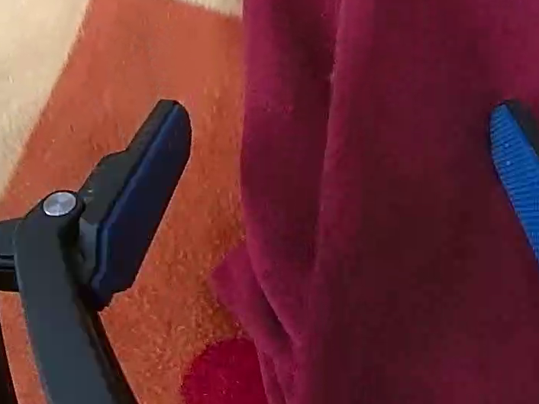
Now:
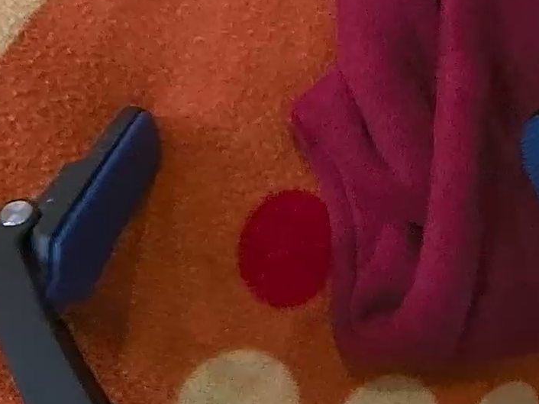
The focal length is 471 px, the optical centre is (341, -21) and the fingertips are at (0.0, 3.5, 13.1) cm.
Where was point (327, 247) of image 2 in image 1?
[262, 387]
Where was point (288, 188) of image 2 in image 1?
[223, 339]
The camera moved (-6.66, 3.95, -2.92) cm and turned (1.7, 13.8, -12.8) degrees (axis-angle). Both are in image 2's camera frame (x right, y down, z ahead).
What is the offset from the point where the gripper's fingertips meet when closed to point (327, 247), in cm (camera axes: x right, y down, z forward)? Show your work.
In image 1: (262, 387)
Lens distortion: too large to triangulate
Estimated depth ≈ 11.1 cm
Right of the camera ≈ -0.4 cm
Down from the camera ≈ 7.1 cm
From the fingertips = (right, down, depth) − fingertips = (-0.4, 7.1, 11.1) − (0.0, 3.5, 13.1) = (-0.4, 3.6, -2.0) cm
Would the fingertips close on that exact spot? no
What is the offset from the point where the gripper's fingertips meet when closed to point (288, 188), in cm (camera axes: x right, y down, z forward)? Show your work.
In image 1: (223, 339)
Lens distortion: too large to triangulate
Estimated depth ≈ 11.6 cm
Right of the camera ≈ -1.4 cm
Down from the camera ≈ 5.5 cm
From the fingertips = (right, down, depth) − fingertips = (-1.4, 5.5, 11.6) − (0.0, 3.5, 13.1) = (-1.4, 2.0, -1.5) cm
Would the fingertips close on that exact spot? maybe
